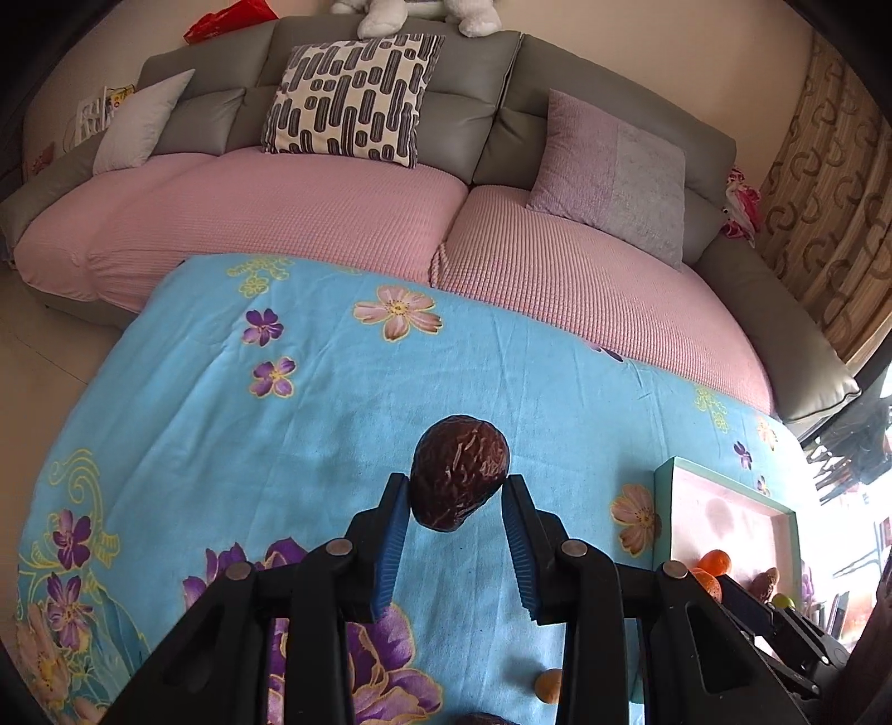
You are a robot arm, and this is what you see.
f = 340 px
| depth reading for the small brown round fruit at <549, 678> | 15.7 centimetres |
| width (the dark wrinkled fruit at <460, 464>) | 4.1 centimetres |
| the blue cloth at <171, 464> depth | 18.7 centimetres |
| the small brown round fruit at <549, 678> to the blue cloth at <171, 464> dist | 30.2 centimetres |
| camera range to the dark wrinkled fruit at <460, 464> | 11.1 centimetres |
